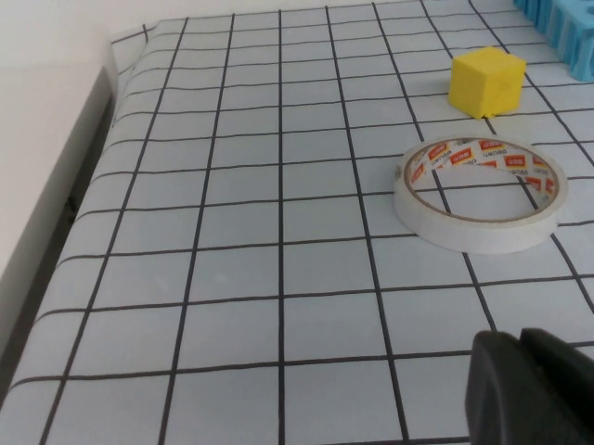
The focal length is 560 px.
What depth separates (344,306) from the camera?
0.279 m

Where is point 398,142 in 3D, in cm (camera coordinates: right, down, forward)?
(6.9, -6.0, 39.4)

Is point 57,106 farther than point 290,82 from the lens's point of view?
Yes

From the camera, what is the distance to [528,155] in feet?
1.124

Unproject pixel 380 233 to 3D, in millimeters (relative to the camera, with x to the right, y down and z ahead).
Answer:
(46, 3, 320)

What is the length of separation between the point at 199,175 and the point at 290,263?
110mm

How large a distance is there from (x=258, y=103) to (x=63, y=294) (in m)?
0.224

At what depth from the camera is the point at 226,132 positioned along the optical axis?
42.1cm

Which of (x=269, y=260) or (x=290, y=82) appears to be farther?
(x=290, y=82)

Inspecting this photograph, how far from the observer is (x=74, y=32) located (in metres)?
0.629

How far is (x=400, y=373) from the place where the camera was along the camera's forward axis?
0.247m

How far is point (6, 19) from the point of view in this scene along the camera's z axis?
0.617 m

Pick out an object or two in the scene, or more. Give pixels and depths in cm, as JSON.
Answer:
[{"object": "yellow cube", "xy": [486, 82], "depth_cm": 38.8}, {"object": "tape roll", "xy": [478, 193], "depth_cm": 34.2}]

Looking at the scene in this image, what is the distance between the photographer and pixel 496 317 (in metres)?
0.268

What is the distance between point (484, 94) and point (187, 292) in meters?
0.247

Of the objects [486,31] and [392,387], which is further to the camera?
[486,31]

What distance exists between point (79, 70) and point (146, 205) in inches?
14.11

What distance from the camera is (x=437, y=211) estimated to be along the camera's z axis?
0.302 meters
